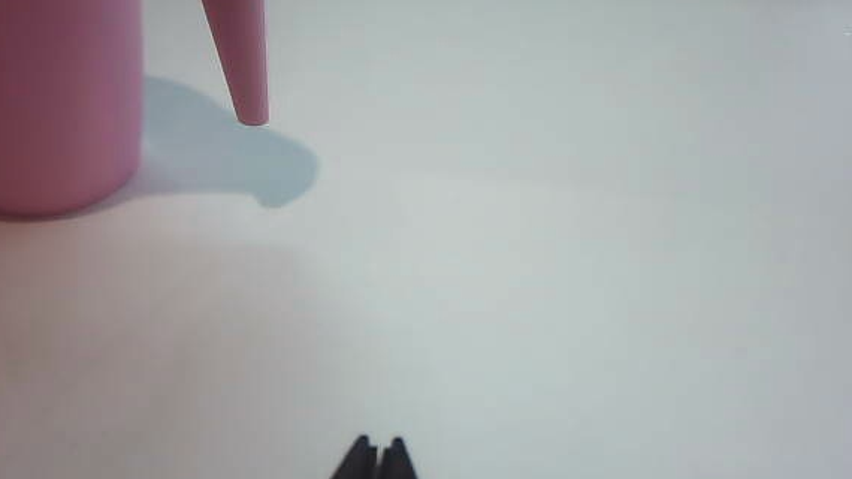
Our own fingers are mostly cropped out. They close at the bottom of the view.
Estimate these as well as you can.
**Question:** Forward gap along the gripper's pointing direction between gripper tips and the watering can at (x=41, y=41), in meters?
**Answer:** ~0.188 meters.

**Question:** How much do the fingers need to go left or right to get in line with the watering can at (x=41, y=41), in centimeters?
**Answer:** Left by 14.9 centimeters.

